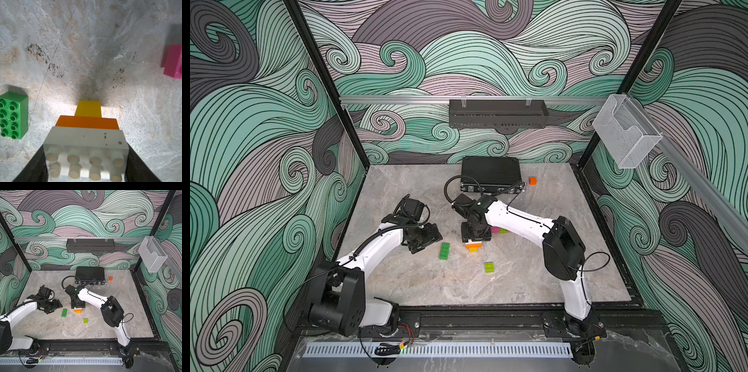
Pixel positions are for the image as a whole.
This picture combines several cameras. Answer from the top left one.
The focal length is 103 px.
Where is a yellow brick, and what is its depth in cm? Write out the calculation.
Position in the image: (88, 108)
Opposite edges: (76, 108), (100, 109)
Size in pixels = √((100 − 76)² + (109 − 108)²) = 24 px
True size ≈ 3.1 cm
Distance from the camera = focal length × true size ÷ size in pixels = 103 × 3.1 ÷ 24 = 13.3 cm
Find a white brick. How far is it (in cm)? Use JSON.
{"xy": [85, 138], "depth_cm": 8.2}
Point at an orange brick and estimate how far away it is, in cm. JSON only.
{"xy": [87, 123], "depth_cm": 10.2}
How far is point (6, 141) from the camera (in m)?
0.188
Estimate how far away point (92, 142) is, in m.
0.078
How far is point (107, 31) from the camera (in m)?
0.122
